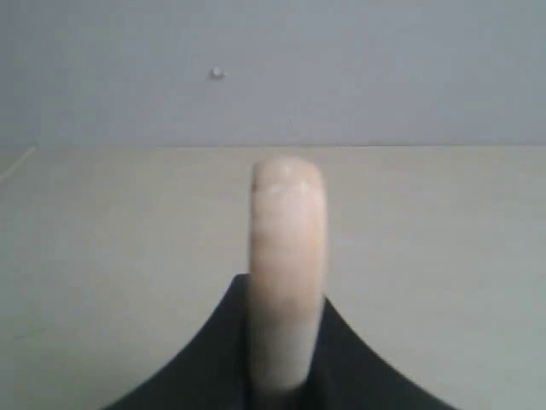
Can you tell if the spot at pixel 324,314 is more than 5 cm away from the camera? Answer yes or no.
yes
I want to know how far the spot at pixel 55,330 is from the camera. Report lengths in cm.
around 50.5 cm
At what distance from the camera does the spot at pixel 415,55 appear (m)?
around 0.442 m
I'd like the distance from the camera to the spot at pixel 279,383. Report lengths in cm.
around 8.4 cm
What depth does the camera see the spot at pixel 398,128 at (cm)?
around 51.5 cm
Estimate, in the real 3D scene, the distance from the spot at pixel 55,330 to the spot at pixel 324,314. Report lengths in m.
around 0.511 m
